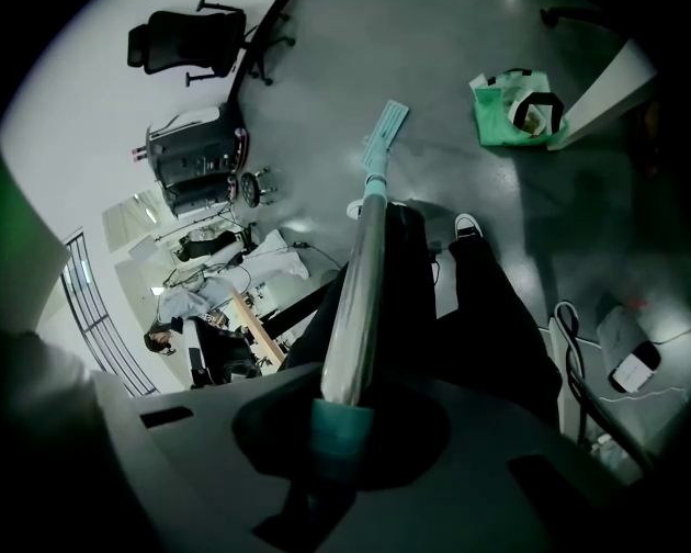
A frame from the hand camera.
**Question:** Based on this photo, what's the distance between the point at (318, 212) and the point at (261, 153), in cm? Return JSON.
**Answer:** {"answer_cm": 93.3}

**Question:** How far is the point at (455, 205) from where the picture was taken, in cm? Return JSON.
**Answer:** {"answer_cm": 57.9}

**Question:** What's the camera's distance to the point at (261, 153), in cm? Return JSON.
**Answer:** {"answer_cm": 125.0}

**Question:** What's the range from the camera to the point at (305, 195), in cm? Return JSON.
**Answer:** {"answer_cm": 114.3}

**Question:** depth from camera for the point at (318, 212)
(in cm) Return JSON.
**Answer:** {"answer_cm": 113.0}

